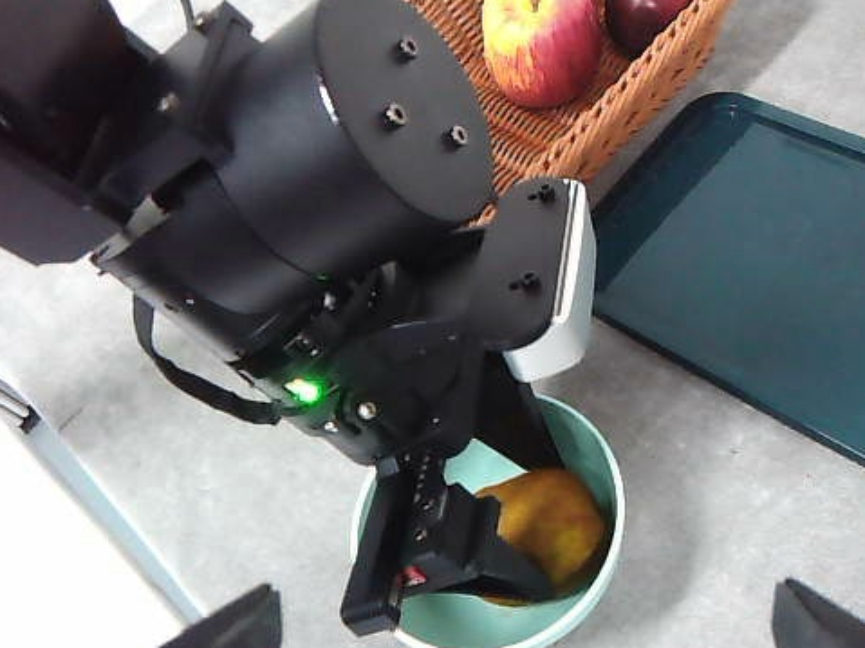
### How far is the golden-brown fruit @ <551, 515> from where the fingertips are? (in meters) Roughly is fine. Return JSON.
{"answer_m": 0.21}

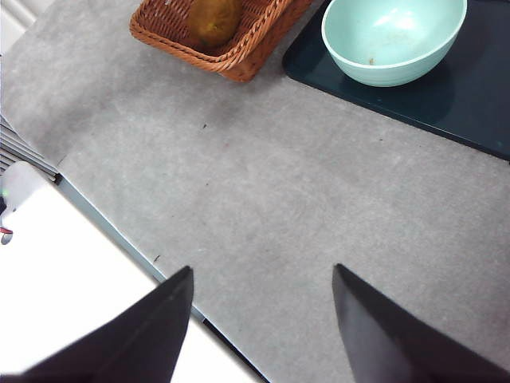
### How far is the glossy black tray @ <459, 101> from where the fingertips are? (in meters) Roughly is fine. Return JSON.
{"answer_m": 0.28}

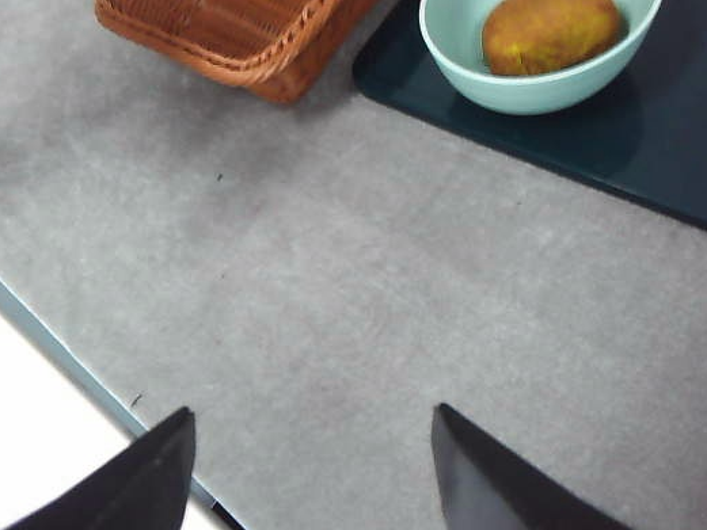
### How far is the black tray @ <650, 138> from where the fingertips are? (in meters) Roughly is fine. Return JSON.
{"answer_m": 0.29}

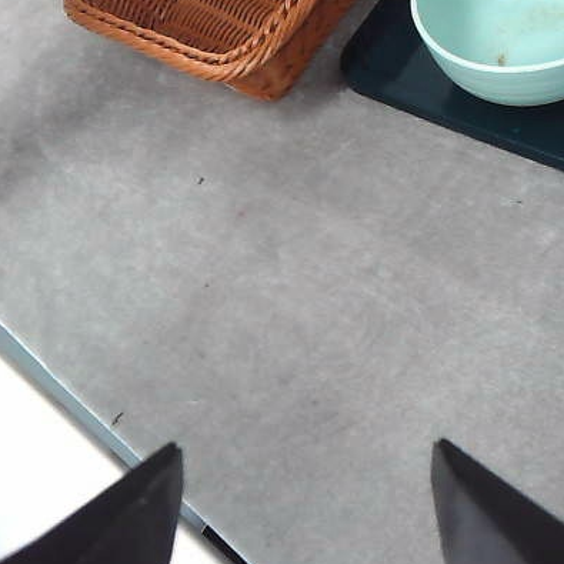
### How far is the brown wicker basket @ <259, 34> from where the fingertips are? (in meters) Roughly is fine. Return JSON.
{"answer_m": 0.29}

